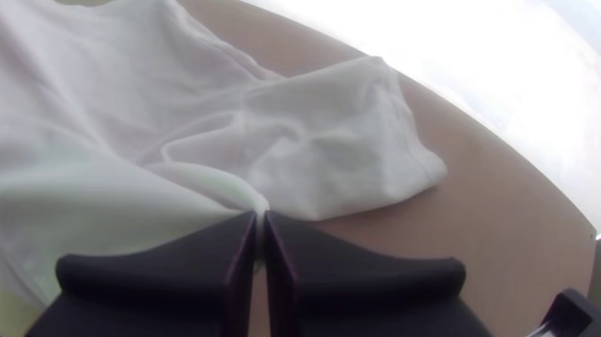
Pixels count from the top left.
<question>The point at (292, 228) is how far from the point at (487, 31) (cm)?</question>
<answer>52.5</answer>
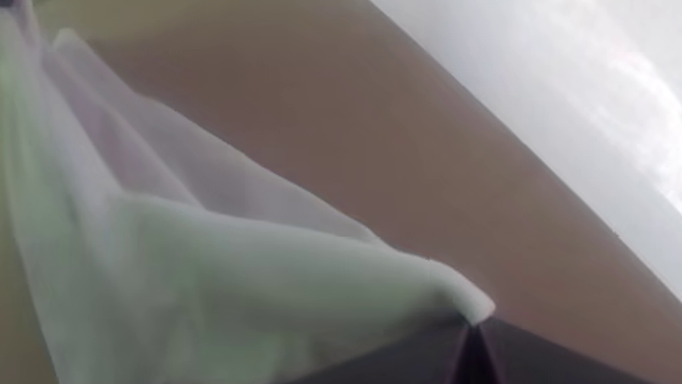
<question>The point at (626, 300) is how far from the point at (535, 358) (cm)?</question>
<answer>26.9</answer>
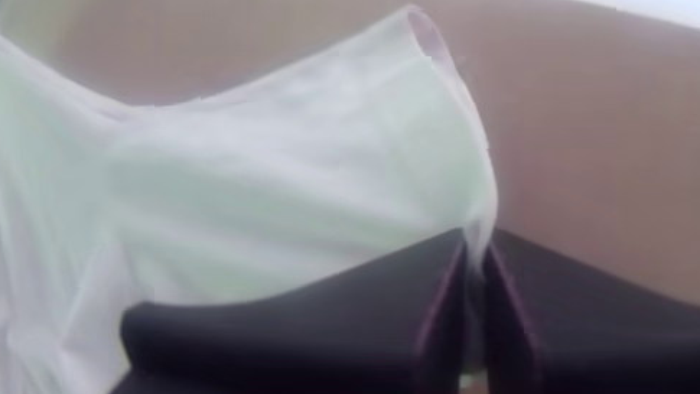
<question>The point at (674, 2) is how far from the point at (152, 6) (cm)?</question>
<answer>51.0</answer>
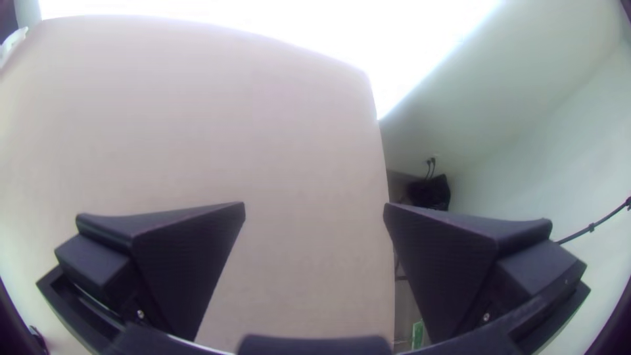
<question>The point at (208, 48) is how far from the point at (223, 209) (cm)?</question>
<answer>41.1</answer>
